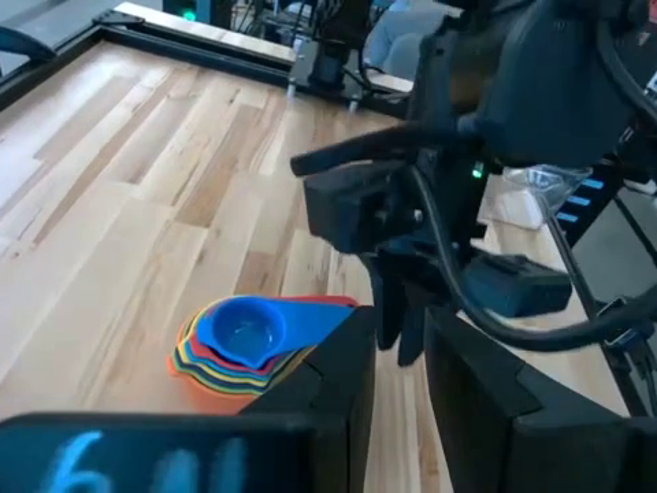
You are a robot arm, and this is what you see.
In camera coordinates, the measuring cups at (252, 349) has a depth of 32 cm.
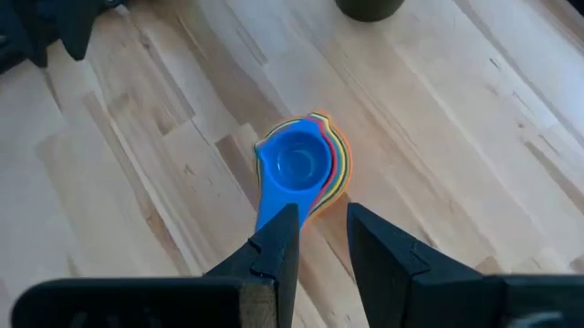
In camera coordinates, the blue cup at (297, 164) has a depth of 25 cm.
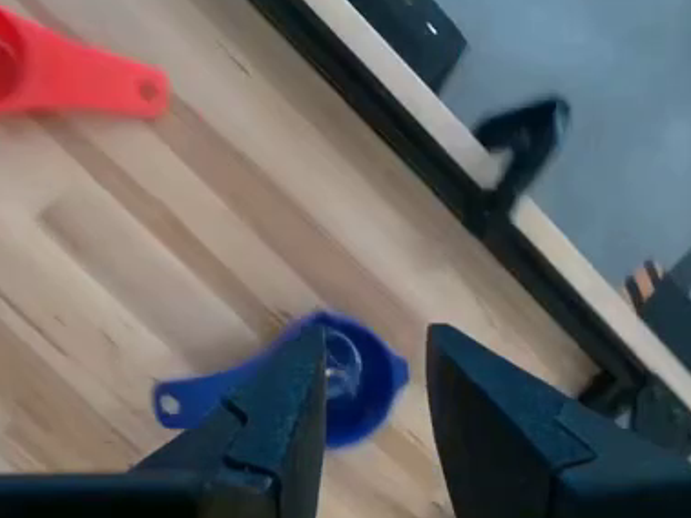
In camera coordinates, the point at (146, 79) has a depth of 34 cm.
